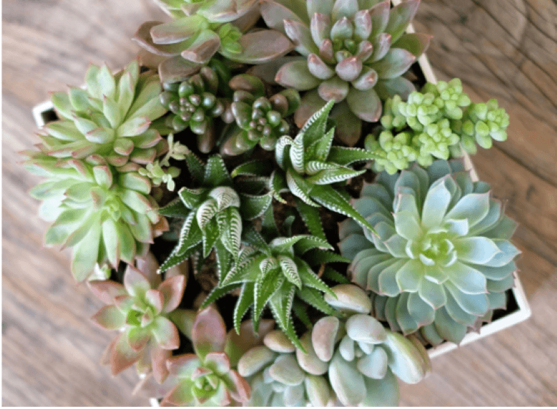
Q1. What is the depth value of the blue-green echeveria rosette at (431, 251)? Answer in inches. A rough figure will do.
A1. 13 in

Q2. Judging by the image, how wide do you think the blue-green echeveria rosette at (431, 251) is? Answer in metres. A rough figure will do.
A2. 0.09 m

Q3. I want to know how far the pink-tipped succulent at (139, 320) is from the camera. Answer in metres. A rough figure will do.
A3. 0.33 m

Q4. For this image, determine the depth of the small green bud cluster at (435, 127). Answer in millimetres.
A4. 298 mm

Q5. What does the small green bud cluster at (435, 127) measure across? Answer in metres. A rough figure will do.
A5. 0.04 m

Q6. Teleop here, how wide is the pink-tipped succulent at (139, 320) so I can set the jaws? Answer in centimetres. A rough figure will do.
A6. 5 cm

